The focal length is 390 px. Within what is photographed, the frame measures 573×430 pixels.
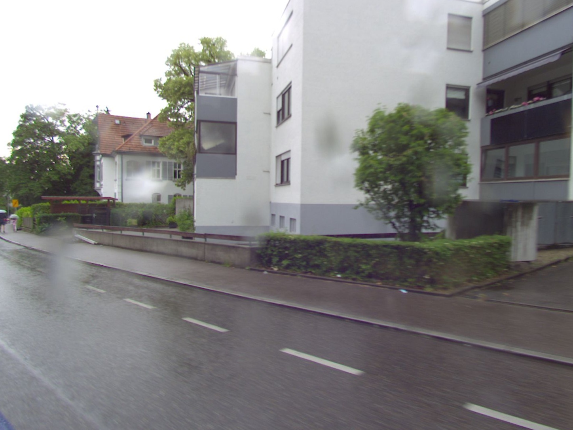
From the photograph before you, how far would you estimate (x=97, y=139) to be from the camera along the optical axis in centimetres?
5624

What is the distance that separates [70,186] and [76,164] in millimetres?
3846

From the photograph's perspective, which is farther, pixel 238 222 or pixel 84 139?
pixel 84 139

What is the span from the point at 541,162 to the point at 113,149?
4363 cm

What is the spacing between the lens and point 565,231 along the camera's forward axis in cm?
1109

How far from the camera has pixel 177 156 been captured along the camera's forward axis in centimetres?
3679

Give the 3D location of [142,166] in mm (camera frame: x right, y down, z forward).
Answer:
(-15493, -5011, 42661)

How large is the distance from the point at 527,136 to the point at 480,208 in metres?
6.98

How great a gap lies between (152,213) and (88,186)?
2706 centimetres

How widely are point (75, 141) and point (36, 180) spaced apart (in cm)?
677

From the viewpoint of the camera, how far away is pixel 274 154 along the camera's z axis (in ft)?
63.1

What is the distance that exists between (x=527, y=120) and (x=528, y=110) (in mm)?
533

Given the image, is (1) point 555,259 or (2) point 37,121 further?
(2) point 37,121

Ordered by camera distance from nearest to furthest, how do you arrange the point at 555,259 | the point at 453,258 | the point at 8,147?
the point at 453,258 < the point at 555,259 < the point at 8,147

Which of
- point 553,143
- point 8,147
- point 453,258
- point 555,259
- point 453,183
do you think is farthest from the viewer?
point 8,147

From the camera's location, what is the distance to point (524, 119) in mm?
14081

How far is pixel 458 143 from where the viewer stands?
8372 mm

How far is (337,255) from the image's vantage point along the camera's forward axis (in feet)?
27.7

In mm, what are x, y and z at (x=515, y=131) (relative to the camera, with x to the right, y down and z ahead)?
(8567, -3018, 14545)

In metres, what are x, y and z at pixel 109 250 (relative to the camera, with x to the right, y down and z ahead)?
(-6.80, 1.34, 15.31)

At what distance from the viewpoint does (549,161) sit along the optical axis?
15281 mm

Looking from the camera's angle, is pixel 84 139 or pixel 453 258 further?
pixel 84 139

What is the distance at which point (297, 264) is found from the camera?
29.8 feet
